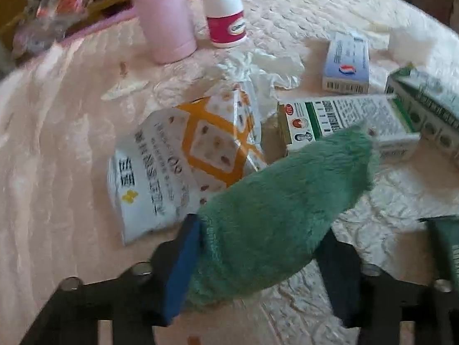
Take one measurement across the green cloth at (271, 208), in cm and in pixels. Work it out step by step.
True size ≈ 4.6 cm
Opposite edges: (252, 173), (303, 267)
Apparent size = √((303 − 252)² + (267 − 173)²) = 107 px
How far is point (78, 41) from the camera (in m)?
0.43
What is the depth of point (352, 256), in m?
0.08
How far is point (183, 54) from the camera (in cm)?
29.1
